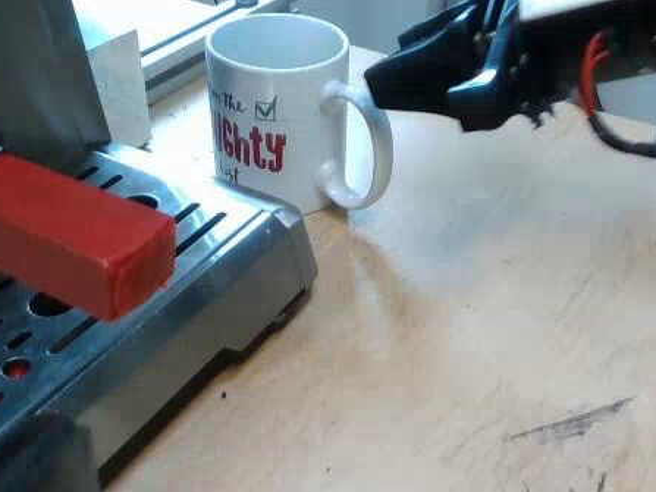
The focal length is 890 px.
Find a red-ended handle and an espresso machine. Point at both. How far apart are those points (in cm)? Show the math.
Red-ended handle: at (85, 246), depth ≈ 17.1 cm
Espresso machine: at (69, 275), depth ≈ 17.3 cm
Difference across the image ≈ 0.7 cm
Depth difference = 17.3 - 17.1 = 0.2 cm
Distance = sqrt(difference across the image^2 + depth difference^2) = sqrt(0.7^2 + 0.2^2) = 0.7 cm
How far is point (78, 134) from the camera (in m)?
0.46
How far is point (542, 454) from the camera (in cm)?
38.9
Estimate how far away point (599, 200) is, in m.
0.56
